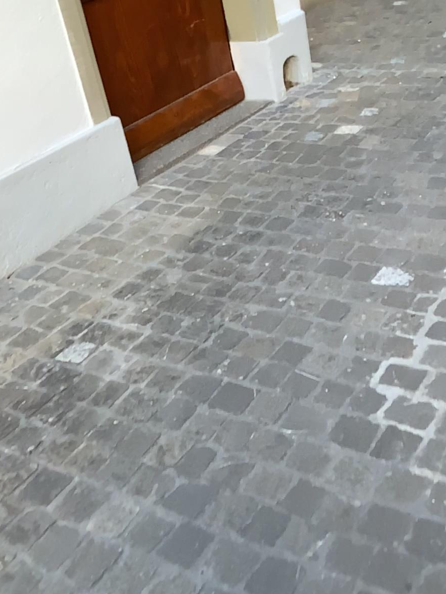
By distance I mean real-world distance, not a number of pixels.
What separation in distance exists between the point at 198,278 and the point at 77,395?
1.98ft

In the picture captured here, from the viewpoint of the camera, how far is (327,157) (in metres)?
3.21

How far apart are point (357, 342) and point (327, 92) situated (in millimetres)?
2149

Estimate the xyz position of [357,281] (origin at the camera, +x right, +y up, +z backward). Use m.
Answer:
(0.40, 0.05, -2.36)

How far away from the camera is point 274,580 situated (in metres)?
1.52

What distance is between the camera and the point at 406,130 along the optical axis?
3306mm

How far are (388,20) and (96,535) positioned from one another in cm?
407

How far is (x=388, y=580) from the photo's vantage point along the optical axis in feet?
4.81

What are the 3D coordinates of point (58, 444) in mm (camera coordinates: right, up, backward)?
(-400, -359, -1999)

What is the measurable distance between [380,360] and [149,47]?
2.05 metres

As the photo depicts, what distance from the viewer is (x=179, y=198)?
10.3 feet

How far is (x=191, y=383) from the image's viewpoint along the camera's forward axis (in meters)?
2.11

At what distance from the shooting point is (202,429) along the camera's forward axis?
1939 millimetres

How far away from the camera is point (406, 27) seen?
15.3 ft

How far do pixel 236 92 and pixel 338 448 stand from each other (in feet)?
8.54

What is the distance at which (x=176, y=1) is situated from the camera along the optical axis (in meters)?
3.58

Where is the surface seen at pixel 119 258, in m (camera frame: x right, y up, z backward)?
(-0.36, 0.13, -2.79)
